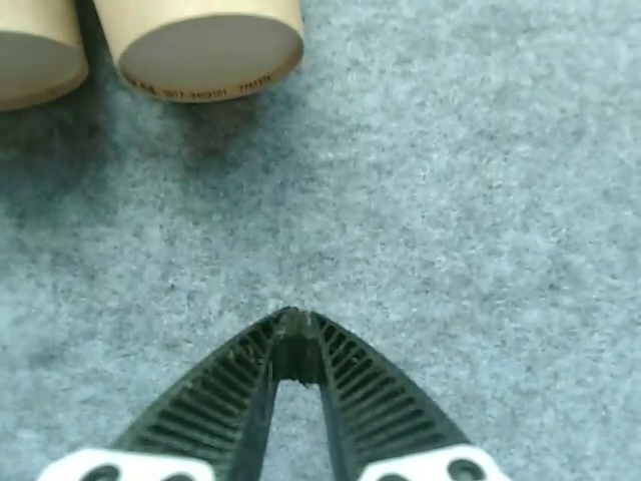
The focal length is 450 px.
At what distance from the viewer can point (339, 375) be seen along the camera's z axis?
0.334 ft

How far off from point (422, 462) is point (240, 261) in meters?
0.09

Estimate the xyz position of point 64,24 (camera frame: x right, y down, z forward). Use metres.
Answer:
(-0.074, -0.060, 0.125)

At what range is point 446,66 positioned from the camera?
160 millimetres

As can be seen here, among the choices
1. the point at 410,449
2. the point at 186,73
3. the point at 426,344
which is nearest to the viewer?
the point at 410,449

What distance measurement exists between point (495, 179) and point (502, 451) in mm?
86

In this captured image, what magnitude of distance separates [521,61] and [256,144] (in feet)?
0.32

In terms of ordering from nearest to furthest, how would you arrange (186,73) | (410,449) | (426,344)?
(410,449) → (186,73) → (426,344)

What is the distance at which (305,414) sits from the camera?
0.456 ft

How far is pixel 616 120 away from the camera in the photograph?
0.16m

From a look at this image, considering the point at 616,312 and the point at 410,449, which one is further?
the point at 616,312

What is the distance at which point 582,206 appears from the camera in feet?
0.50

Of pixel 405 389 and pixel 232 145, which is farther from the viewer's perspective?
pixel 232 145

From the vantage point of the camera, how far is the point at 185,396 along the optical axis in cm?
9.2

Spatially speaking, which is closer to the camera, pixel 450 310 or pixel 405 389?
pixel 405 389

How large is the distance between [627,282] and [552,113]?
2.42 inches

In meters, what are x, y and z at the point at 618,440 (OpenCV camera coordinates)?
(0.088, 0.061, 0.139)

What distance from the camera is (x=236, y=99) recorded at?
15.5 cm

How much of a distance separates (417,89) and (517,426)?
0.376 ft

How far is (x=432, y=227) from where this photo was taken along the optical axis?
14.9 centimetres

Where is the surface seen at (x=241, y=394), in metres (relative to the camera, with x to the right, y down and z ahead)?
(-0.019, 0.032, 0.095)

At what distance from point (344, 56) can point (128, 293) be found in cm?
10.8

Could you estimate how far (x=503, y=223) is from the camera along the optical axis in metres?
0.15
